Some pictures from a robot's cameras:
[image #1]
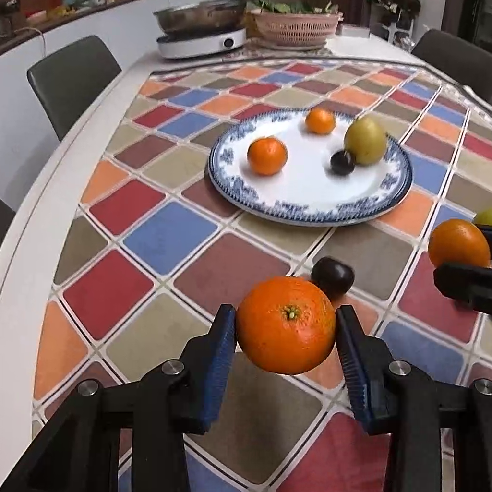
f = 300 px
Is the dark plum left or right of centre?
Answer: right
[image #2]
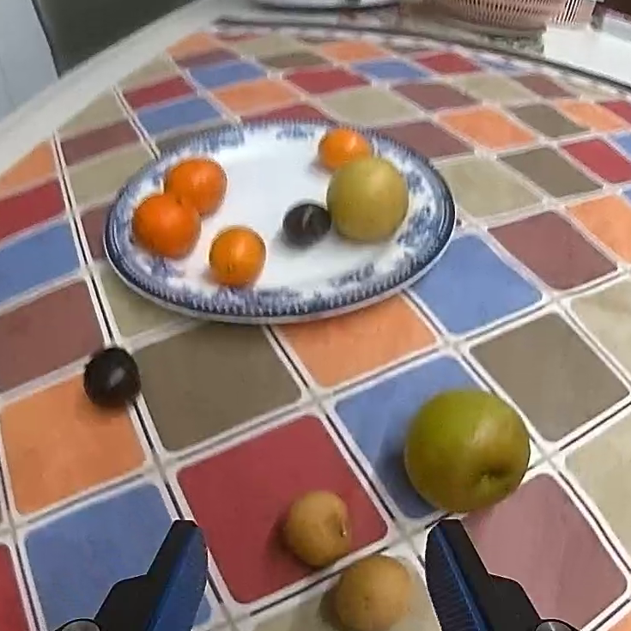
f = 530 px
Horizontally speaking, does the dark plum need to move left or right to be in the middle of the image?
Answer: right
